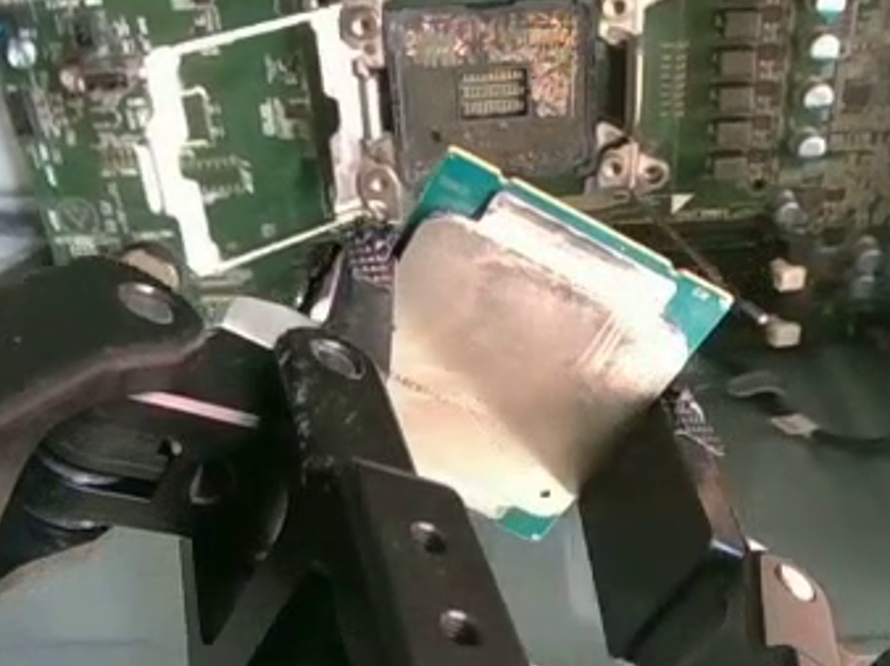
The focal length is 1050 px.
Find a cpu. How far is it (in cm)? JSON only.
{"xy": [538, 343], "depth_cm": 14.5}
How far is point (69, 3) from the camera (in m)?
0.290
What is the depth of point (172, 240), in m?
0.331
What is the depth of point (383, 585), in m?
0.079
